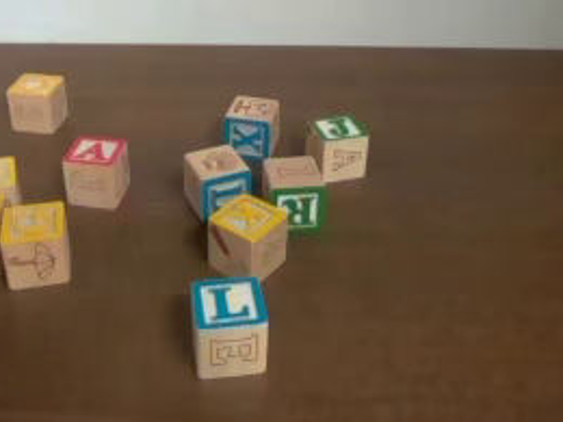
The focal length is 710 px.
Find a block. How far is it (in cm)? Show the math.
Location: (230, 301)
Edges: (227, 280), (234, 375)
Span in the image = sqrt((234 - 227)^2 + (375 - 280)^2) = 95 px
True span ≈ 4.1 cm
Distance from the camera = focal length * true span / span in the image = 710 * 4.1 / 95 = 30.6 cm
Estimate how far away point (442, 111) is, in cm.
52.9
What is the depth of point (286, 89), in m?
0.555
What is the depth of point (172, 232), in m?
0.398
